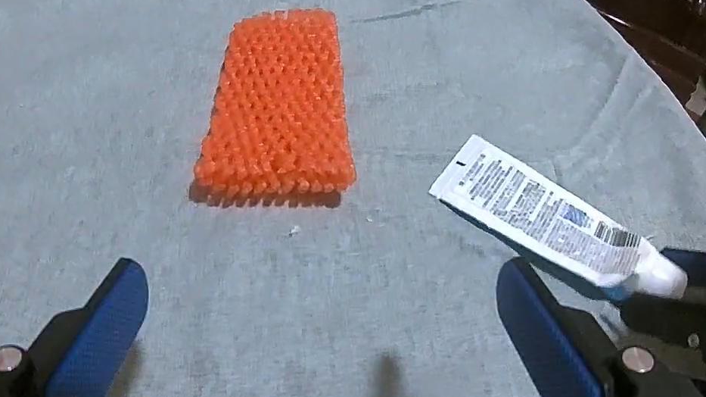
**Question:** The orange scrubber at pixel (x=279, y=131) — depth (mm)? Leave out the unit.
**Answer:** 215

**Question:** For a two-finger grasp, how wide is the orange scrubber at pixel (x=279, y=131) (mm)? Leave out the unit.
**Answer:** 66

